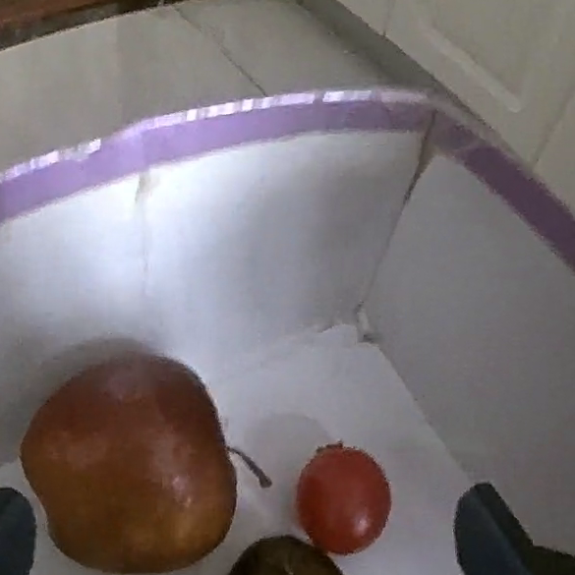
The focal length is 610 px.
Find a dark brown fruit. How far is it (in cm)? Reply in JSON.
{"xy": [127, 463], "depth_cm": 15.4}
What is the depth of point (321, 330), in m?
0.249
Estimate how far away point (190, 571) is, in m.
0.197
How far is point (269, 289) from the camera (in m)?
0.211
